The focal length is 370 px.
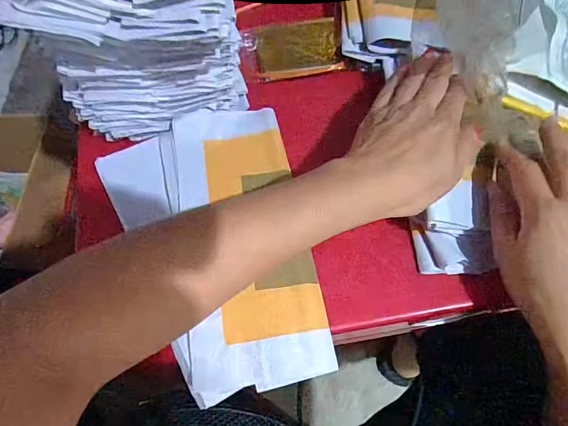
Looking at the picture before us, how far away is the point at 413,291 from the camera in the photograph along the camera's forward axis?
315 mm

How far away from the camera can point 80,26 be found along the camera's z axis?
22.9cm

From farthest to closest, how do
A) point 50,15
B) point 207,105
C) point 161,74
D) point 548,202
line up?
point 207,105 → point 161,74 → point 548,202 → point 50,15

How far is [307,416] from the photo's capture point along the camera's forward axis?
2.333 ft

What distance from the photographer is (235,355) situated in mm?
275

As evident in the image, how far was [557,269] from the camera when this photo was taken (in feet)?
0.822

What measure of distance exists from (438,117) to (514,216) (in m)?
0.097

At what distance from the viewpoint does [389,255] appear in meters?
0.322

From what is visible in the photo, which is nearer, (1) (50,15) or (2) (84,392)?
(2) (84,392)

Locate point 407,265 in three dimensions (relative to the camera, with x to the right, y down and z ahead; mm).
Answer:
(106, 45, 319)

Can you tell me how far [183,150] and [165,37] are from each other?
0.119 metres

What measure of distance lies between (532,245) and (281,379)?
0.202 meters

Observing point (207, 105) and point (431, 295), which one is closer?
point (431, 295)

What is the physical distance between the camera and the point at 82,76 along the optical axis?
0.282 metres

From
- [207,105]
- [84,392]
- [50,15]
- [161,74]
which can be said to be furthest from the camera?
[207,105]

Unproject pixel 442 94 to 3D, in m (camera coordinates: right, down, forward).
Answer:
(0.127, -0.095, 0.299)

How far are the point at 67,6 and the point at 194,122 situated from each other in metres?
0.141

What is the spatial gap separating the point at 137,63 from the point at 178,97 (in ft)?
0.186

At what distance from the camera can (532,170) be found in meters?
0.278

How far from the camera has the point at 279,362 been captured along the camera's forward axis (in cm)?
27.5

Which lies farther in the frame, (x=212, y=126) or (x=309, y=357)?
(x=212, y=126)

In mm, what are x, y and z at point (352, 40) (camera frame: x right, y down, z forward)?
(68, -171, 371)

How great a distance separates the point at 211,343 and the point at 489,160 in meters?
0.274
